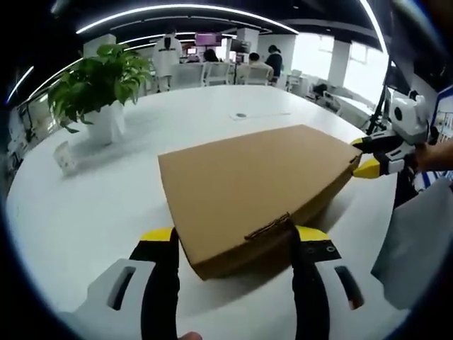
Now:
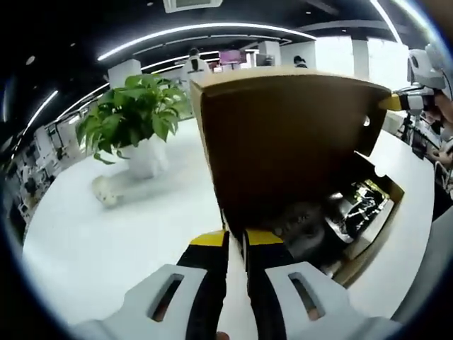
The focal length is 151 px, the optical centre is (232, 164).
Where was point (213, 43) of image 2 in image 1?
[192, 24]
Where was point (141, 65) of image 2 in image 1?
[117, 41]
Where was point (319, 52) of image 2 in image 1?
[298, 46]
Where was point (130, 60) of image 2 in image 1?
[107, 35]
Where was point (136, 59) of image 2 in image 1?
[113, 34]
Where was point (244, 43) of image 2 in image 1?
[223, 27]
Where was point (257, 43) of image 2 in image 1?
[237, 29]
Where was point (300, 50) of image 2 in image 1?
[279, 41]
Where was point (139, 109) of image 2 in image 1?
[105, 76]
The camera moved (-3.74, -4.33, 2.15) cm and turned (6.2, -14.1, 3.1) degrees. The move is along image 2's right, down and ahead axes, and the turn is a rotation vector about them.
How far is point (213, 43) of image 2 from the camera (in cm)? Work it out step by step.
Same point in image 1: (192, 24)
Lens distortion: too large to triangulate
Depth ≈ 453.5 cm
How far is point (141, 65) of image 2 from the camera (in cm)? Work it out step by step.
Same point in image 1: (117, 41)
Lens distortion: too large to triangulate
Depth ≈ 421.7 cm
